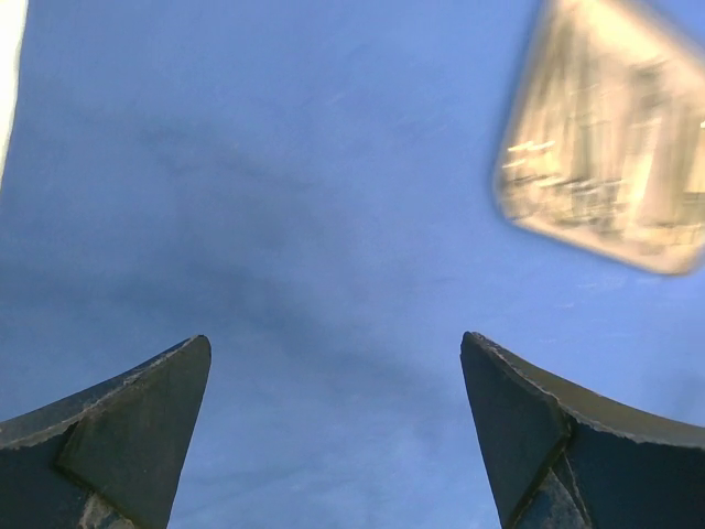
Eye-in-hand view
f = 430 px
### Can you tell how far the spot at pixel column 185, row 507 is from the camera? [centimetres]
About 23.7 centimetres

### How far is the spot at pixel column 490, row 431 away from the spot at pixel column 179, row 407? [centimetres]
About 8.7 centimetres

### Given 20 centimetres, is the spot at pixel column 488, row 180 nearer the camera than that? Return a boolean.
False

